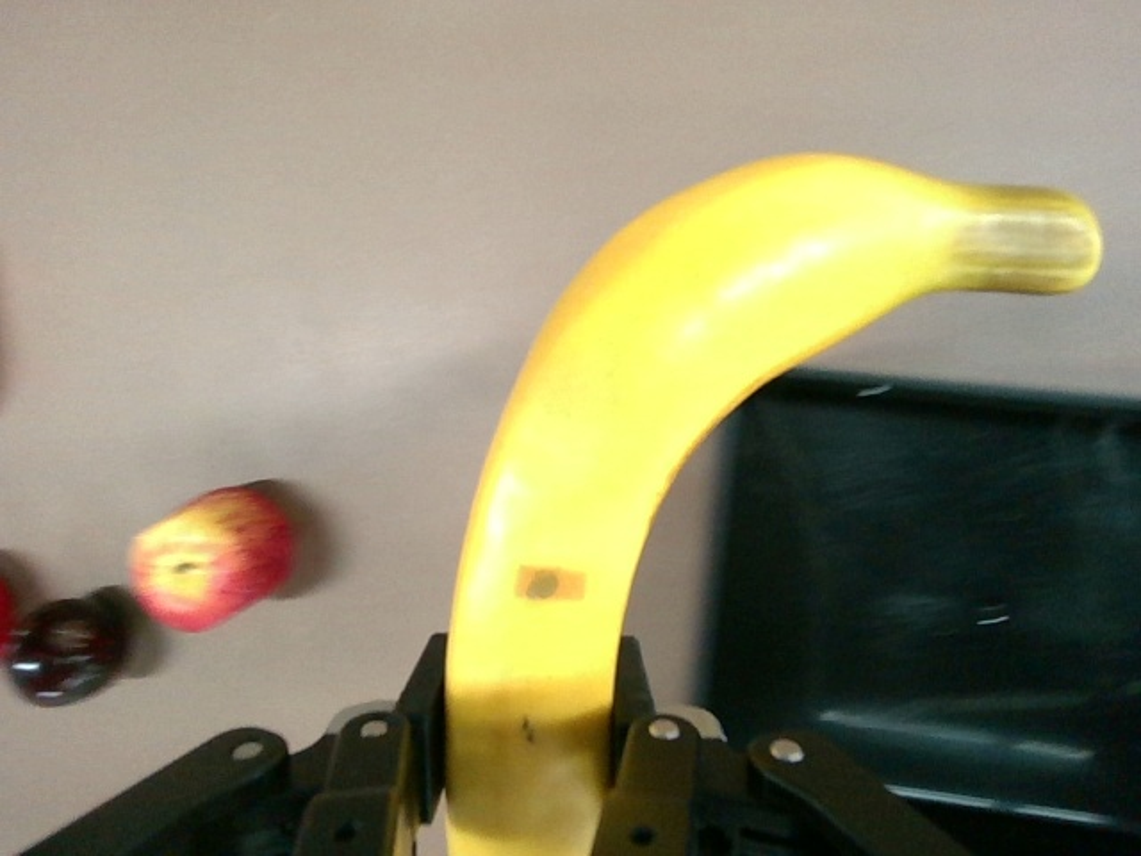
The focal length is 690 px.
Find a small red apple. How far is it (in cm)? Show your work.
Position in the image: (220, 553)
Edge pixels: (183, 508), (241, 609)
Apparent span = sqrt((241 - 183)**2 + (609 - 508)**2) = 116 px
Real span ~ 5.9 cm
Distance = focal length * real span / apparent span = 690 * 5.9 / 116 = 35.1 cm
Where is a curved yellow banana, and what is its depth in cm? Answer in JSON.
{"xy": [755, 268], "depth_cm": 11.1}
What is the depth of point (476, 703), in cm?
12.2
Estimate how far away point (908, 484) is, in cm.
35.1
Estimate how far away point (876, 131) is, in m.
0.331
